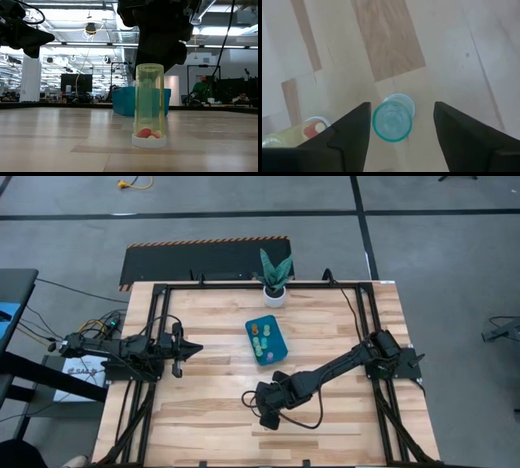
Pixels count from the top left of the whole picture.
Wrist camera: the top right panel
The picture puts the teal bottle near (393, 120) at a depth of 106 millimeters.
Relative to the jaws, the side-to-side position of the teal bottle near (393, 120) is 6 millimeters to the left.
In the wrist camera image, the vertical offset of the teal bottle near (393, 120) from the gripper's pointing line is 5 millimeters down.
